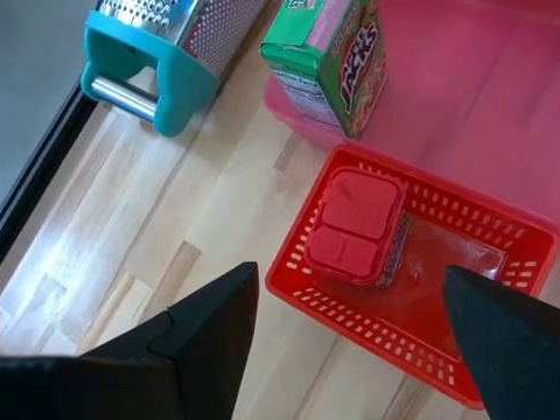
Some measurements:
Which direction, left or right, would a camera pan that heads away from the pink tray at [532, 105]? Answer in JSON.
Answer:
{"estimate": "left"}
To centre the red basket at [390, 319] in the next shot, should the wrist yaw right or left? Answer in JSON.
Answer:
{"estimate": "right"}
